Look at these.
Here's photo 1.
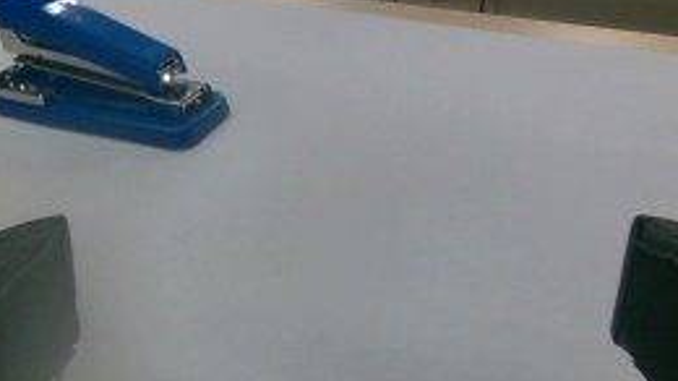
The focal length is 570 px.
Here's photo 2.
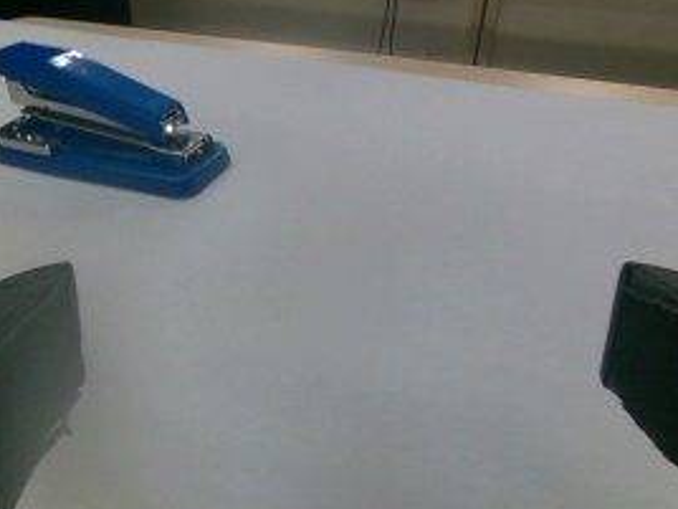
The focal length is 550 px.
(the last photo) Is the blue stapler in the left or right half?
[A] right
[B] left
[B]
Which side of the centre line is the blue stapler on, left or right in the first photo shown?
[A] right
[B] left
[B]
